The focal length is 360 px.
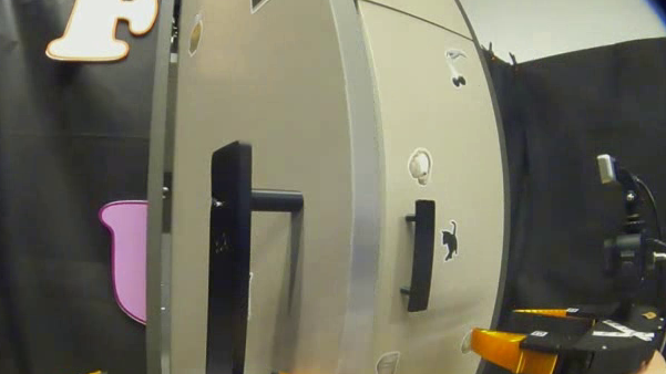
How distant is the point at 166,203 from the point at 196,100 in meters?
0.113

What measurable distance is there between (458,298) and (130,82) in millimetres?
714

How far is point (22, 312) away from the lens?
1.426 ft

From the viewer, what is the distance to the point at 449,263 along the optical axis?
1.503 feet

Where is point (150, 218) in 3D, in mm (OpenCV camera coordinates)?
(-165, 32, 289)

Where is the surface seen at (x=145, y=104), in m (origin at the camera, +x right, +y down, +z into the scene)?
(-0.348, -0.193, 0.602)

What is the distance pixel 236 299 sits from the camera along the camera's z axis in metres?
0.123

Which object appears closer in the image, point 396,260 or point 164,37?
point 164,37

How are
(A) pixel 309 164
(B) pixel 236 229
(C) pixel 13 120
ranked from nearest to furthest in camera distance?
(B) pixel 236 229 < (A) pixel 309 164 < (C) pixel 13 120

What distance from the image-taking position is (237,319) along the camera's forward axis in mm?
123

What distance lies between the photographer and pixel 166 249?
0.966 ft

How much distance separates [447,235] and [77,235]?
62.3cm

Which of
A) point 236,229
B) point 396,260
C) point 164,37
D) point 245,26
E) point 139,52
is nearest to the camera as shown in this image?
point 236,229

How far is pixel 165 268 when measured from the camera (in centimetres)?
29.2

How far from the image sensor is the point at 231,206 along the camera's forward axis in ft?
0.424

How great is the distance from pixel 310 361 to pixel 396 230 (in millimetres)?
299

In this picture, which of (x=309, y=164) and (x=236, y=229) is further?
(x=309, y=164)

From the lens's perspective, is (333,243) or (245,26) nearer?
(333,243)

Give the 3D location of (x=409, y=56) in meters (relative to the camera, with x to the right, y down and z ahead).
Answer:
(0.124, -0.205, 0.471)

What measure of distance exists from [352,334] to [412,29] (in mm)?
512

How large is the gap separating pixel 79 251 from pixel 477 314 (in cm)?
70.6

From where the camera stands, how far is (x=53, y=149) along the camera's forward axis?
19.84 inches

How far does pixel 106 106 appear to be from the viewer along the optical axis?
0.563m
